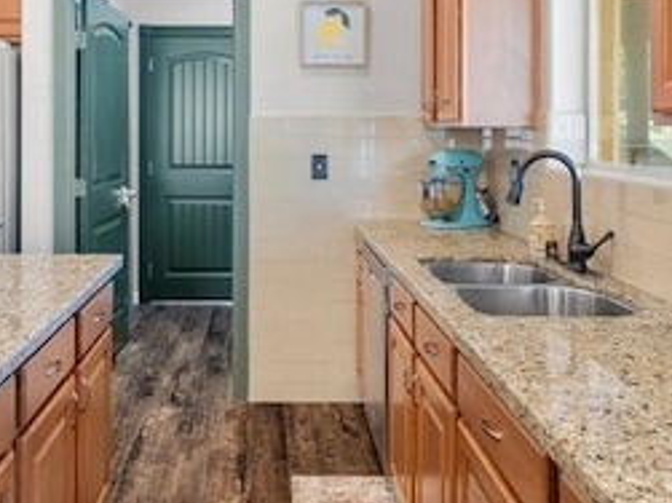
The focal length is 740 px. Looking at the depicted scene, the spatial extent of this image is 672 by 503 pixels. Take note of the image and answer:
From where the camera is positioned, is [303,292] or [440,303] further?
[303,292]

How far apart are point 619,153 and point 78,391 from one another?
184 centimetres

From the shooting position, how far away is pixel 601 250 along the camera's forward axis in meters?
2.35

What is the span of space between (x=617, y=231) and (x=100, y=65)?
9.19ft

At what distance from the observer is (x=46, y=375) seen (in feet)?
5.60

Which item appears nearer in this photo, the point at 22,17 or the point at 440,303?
the point at 440,303

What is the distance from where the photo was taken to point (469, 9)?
8.84 feet

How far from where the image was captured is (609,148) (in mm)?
2583

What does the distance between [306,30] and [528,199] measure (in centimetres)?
131

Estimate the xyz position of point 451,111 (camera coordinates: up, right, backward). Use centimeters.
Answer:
(56, 44, -289)

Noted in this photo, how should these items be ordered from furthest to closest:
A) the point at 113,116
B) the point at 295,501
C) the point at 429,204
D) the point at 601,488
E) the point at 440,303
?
the point at 113,116 > the point at 429,204 > the point at 295,501 > the point at 440,303 > the point at 601,488

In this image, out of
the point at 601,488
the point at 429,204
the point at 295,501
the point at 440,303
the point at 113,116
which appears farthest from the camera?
the point at 113,116

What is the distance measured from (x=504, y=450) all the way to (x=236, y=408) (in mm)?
2374

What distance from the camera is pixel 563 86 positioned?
2688 millimetres

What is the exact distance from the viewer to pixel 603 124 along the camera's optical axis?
8.59 feet

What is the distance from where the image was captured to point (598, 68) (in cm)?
264

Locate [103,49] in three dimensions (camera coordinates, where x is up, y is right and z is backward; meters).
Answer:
(1.13, -1.30, -3.88)

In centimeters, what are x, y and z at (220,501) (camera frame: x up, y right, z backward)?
(-86, -43, -279)

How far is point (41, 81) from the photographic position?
3.34 metres

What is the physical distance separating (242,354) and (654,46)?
8.68 ft

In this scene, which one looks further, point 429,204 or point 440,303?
point 429,204

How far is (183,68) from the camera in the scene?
17.9 ft

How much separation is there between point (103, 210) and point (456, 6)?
2.27m
